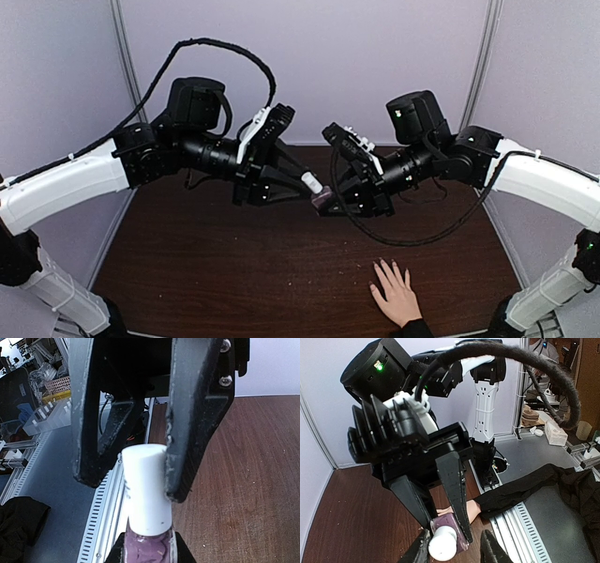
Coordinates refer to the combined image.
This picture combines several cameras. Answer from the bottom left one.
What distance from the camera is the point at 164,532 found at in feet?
0.205

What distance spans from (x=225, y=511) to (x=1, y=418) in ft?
5.558

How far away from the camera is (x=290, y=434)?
1.494ft

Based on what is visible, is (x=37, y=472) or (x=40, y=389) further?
(x=40, y=389)

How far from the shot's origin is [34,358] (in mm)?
1026

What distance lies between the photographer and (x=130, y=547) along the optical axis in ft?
0.201

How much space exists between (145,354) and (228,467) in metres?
0.420

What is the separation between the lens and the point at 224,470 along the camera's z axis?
1.451 ft

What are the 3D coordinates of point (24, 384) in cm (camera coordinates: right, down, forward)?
(-91.0, -46.7, 105.3)

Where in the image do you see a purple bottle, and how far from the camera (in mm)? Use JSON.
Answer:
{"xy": [146, 553], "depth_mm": 59}

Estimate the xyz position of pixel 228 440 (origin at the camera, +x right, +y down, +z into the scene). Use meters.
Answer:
(0.230, -0.027, 0.503)

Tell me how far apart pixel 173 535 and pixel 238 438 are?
0.506m

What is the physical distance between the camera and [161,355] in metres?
0.093

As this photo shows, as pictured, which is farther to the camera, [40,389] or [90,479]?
[40,389]

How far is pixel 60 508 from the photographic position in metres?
0.469

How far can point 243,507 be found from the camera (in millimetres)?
367

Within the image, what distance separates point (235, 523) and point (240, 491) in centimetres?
8.0

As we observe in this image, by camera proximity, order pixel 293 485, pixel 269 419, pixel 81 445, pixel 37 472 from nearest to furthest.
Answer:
pixel 81 445, pixel 293 485, pixel 269 419, pixel 37 472
